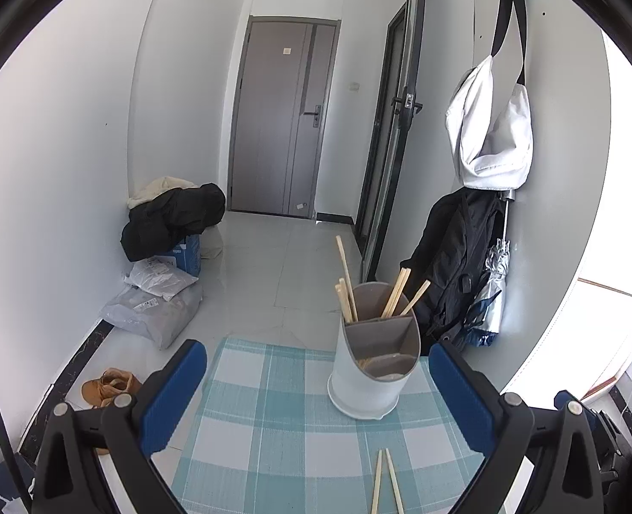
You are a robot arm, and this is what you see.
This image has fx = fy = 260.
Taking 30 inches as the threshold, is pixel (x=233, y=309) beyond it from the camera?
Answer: yes
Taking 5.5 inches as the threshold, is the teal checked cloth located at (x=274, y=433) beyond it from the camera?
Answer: yes
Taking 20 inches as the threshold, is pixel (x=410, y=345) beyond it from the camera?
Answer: no
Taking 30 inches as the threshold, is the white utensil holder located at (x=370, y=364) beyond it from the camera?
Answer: no
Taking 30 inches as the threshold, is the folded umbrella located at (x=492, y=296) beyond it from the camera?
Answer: no
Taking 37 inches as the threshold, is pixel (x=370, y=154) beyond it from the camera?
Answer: yes
